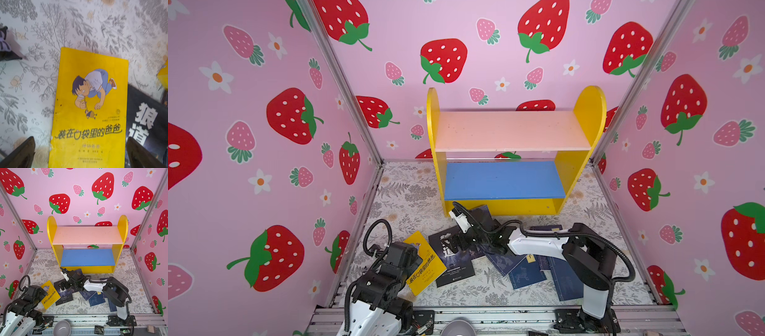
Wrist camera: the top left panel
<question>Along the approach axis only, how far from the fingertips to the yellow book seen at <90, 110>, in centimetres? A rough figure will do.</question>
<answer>Roughly 9 cm</answer>
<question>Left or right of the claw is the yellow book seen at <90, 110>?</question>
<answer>Right</answer>
